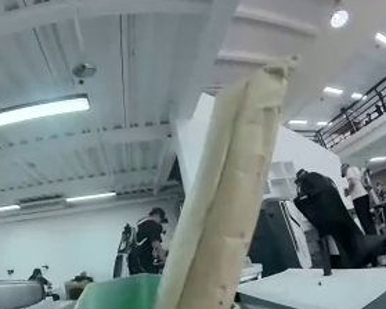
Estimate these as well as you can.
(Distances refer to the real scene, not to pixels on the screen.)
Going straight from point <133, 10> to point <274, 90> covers 1.74 meters.
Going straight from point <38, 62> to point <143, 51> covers 1.02 meters.
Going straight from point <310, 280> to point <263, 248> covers 1.12 meters.
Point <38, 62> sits 1.67 meters from the camera.
